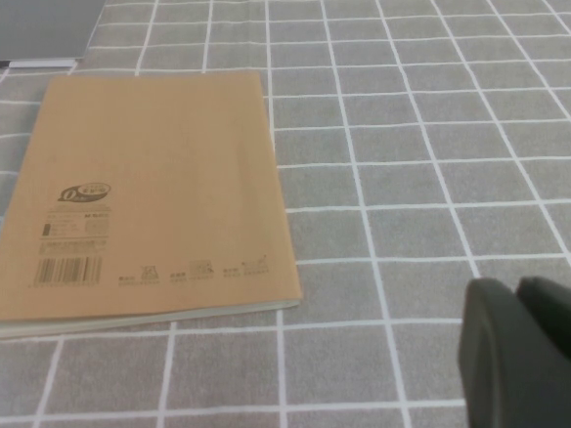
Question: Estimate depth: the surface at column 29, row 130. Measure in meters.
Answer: 0.406 m.

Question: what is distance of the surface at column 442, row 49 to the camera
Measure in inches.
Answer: 18.7 in.

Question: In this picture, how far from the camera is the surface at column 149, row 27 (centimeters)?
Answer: 51.0 cm.

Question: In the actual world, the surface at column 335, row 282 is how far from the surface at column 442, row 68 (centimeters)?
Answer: 23.2 cm.

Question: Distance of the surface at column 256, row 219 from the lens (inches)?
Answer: 12.7 in.

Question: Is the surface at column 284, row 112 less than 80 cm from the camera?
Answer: Yes.

